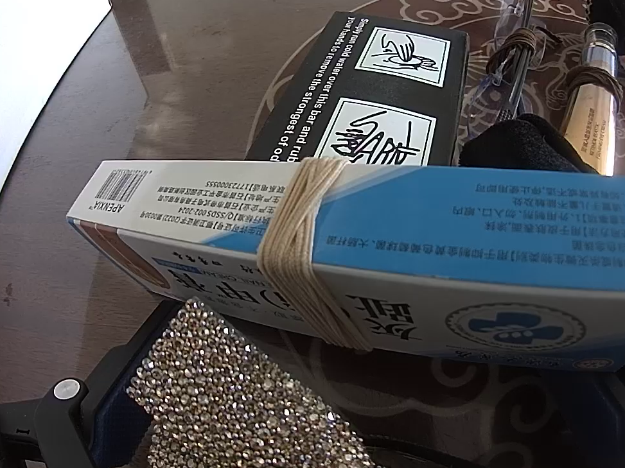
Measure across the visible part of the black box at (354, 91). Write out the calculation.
Actual size ≈ 5.9 cm
Opposite edges: (286, 83), (462, 106)
Size in the image = √((462 - 286)² + (106 - 83)²) = 177 px
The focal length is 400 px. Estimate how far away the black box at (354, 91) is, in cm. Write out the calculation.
Distance = focal length · actual size / size in the image = 400 · 5.9 / 177 = 13.3 cm
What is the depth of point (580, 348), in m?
0.068
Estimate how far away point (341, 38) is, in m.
0.144
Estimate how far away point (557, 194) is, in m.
0.065
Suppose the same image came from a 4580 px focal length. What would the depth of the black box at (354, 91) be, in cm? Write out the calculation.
Distance = focal length · actual size / size in the image = 4580 · 5.9 / 177 = 152.7 cm
